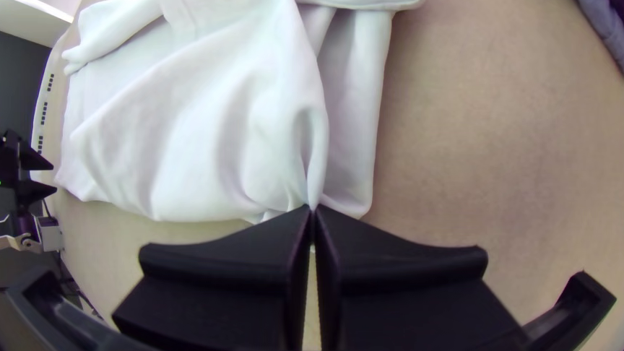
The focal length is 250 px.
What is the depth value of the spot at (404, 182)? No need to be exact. Around 5 inches.
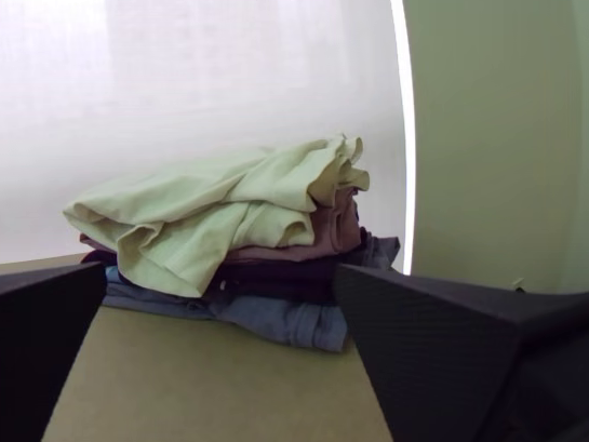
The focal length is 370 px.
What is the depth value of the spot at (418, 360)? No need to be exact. Around 3 inches.
